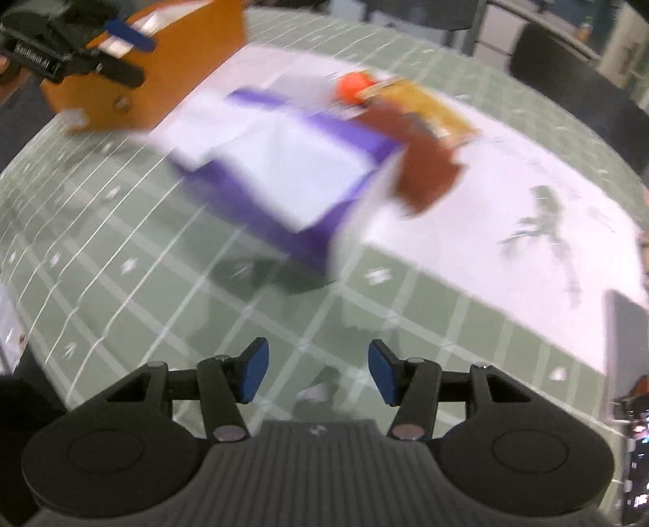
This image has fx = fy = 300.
From the camera's point of view, is the surface at column 274, row 372 or the surface at column 499, row 377 farther away?

surface at column 274, row 372

Relative to the camera, is the surface at column 409, row 309 nearer than the surface at column 322, row 63? Yes or no?

yes

Report the depth value at the surface at column 522, row 307. [centimetres] Leave out the unit.

23.4

in the picture how much farther away the surface at column 67, row 244 is than the surface at column 422, row 343
[centimetres] Leave out the unit.

3.6

